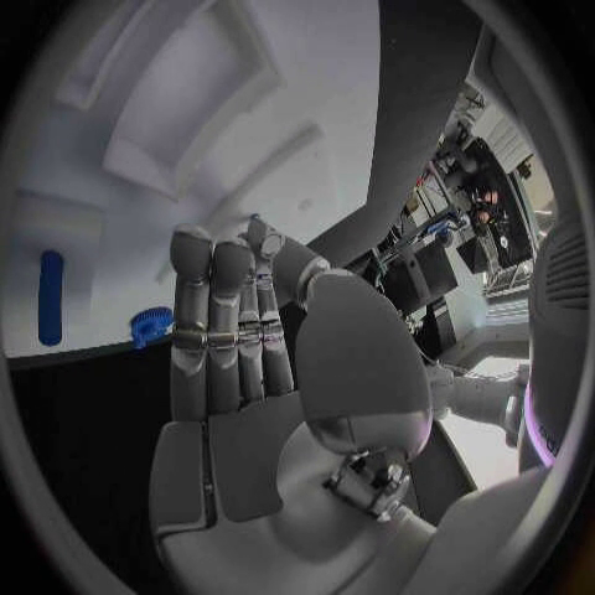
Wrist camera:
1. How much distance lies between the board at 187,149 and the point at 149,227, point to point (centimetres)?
Best guess: 5.3 cm.
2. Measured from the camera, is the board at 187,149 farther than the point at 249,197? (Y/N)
N
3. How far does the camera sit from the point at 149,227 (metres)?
The depth is 0.084 m.
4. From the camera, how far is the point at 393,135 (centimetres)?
Close to 11.7 cm.
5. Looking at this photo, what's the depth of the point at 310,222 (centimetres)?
About 19.2 cm.
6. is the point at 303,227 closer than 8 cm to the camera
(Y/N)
N
